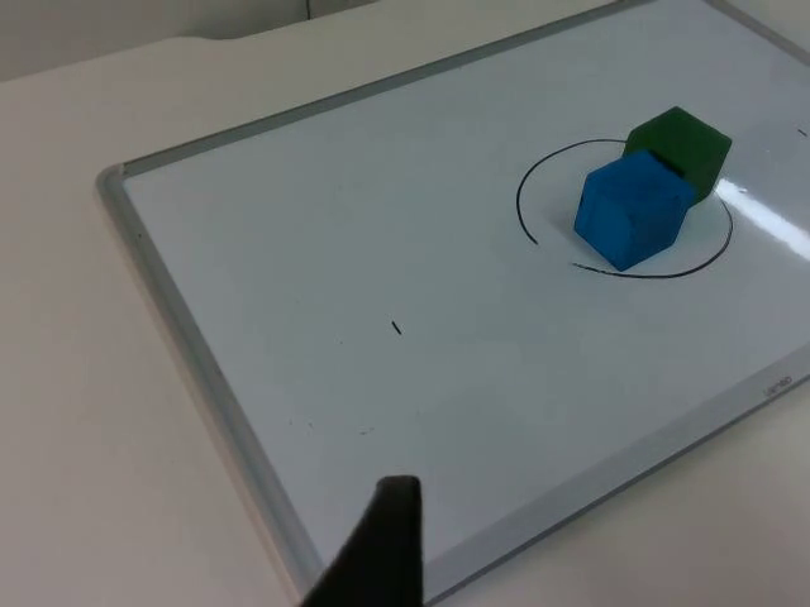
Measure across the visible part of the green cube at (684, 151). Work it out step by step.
True size ≈ 6.1 cm
Edges: (645, 122), (717, 176)
Apparent size = √((717 - 645)² + (176 - 122)²) = 90 px
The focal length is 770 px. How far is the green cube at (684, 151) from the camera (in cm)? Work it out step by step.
Depth = focal length · true size / apparent size = 770 · 6.1 / 90 = 52.2 cm
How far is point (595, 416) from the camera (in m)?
0.442
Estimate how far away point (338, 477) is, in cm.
41.6
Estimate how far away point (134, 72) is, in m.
0.664
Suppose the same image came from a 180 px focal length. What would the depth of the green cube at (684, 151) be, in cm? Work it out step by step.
Depth = focal length · true size / apparent size = 180 · 6.1 / 90 = 12.2 cm
